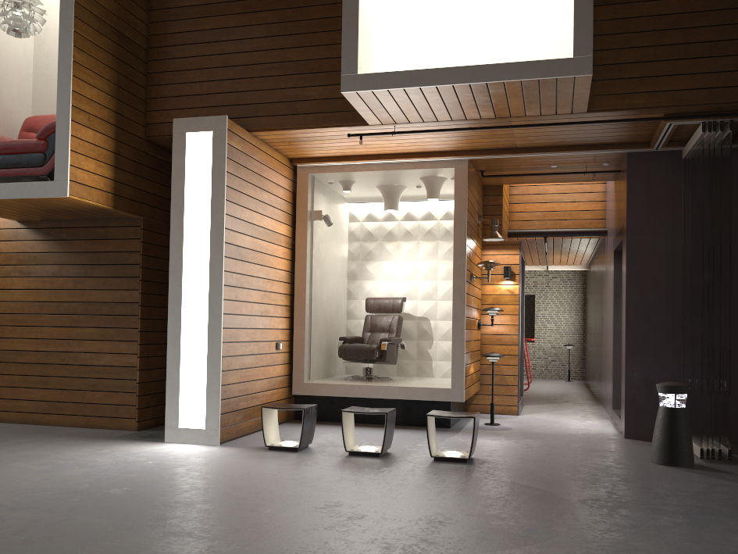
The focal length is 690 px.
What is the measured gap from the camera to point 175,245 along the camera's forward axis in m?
6.62

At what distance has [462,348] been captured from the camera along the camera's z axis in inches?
298

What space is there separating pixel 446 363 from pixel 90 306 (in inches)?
178

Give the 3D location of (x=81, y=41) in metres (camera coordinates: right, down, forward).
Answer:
(-2.60, -2.12, 6.40)

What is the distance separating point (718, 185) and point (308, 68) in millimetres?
3986

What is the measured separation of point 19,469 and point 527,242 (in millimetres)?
7988

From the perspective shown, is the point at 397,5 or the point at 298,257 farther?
the point at 298,257

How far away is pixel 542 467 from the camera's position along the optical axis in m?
5.56

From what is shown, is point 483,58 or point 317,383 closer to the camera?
point 483,58

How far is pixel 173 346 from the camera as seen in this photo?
21.5 ft

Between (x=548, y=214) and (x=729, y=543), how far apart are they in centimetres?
736

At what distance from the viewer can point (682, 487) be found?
16.2 feet

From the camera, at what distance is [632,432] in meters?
7.20

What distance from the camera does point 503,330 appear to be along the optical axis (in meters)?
9.18

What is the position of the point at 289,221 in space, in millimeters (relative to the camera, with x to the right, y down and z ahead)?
(-927, -643, 8102)

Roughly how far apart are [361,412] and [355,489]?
1.29 meters

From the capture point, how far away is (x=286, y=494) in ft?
14.8

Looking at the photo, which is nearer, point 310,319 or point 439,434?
point 439,434

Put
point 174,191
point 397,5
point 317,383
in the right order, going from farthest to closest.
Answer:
point 317,383
point 397,5
point 174,191

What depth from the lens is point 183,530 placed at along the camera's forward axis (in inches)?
144

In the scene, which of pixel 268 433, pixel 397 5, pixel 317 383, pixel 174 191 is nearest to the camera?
pixel 268 433

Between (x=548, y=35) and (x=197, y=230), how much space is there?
4.03m

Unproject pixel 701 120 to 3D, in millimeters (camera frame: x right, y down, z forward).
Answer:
(2941, -1378, 6166)
